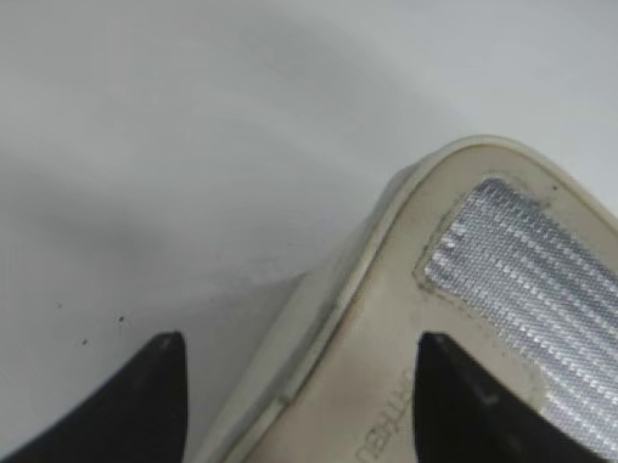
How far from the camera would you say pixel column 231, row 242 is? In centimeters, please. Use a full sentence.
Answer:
Along the camera's viewing axis, pixel column 231, row 242 is 31.8 cm out.
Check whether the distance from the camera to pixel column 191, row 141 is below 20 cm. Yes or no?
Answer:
No.
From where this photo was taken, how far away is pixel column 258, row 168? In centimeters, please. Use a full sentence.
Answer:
The depth of pixel column 258, row 168 is 33.4 cm.
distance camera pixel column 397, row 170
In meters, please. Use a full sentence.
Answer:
From the viewpoint of this photo, pixel column 397, row 170 is 0.354 m away.
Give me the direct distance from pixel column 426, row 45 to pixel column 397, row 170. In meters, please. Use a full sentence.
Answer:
A string stretched from pixel column 426, row 45 to pixel column 397, row 170 would measure 0.094 m.
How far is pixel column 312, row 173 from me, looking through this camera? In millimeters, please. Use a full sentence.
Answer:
Pixel column 312, row 173 lies at roughly 341 mm from the camera.
